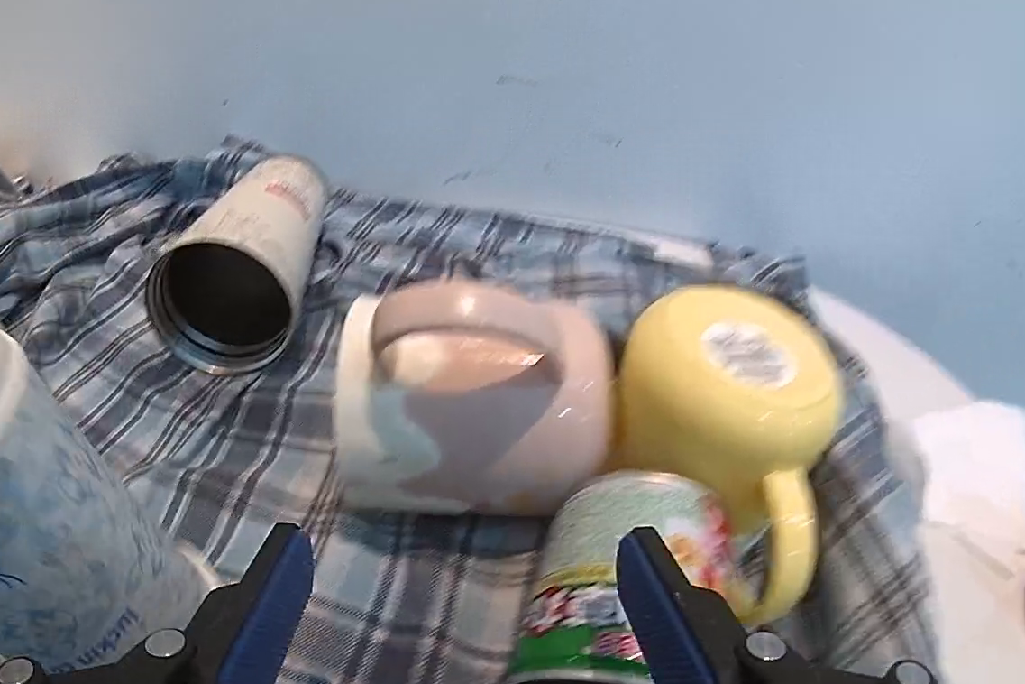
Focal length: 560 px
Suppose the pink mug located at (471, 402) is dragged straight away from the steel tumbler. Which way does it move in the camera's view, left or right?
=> right
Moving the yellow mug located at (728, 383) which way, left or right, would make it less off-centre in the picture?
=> left
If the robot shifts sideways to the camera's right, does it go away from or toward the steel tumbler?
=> away from
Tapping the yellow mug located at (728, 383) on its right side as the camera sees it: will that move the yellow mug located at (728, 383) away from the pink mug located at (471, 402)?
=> no
